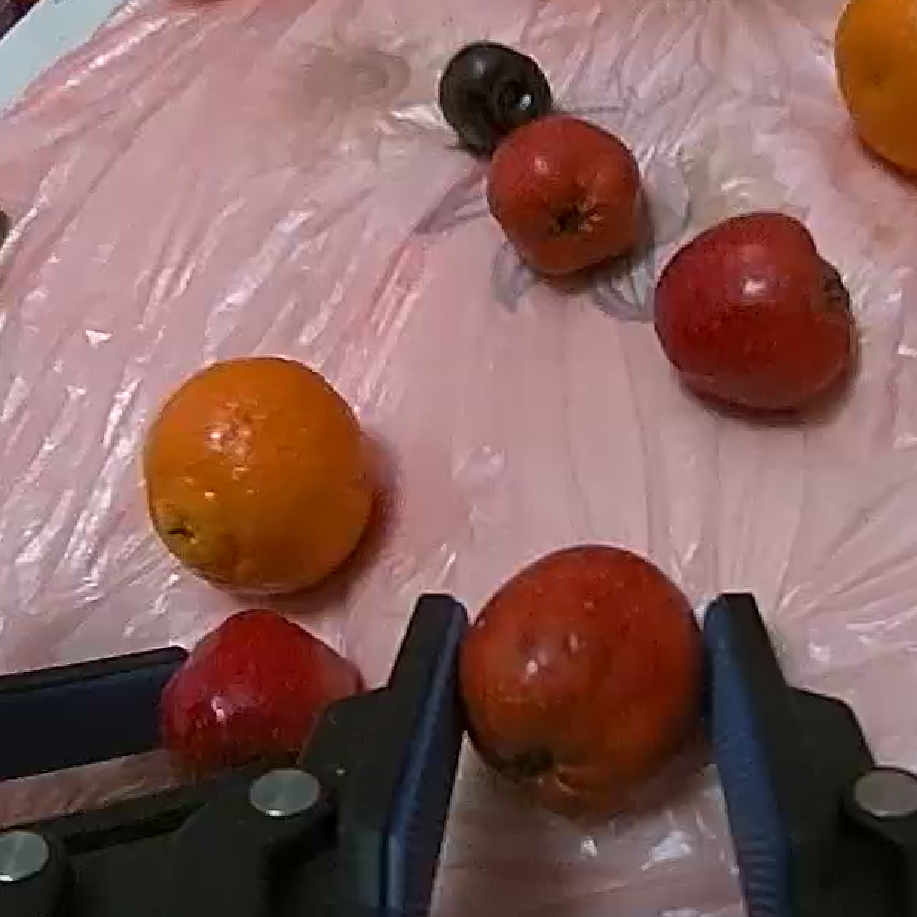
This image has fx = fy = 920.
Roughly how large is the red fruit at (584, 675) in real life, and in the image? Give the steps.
Real size ~ 3.0 cm
Edges: (498, 589), (671, 763)
Size in the image = sqrt((671 - 498)**2 + (763 - 589)**2) = 245 px
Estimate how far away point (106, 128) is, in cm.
28.0
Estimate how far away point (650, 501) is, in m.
0.148
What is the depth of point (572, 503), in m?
0.152
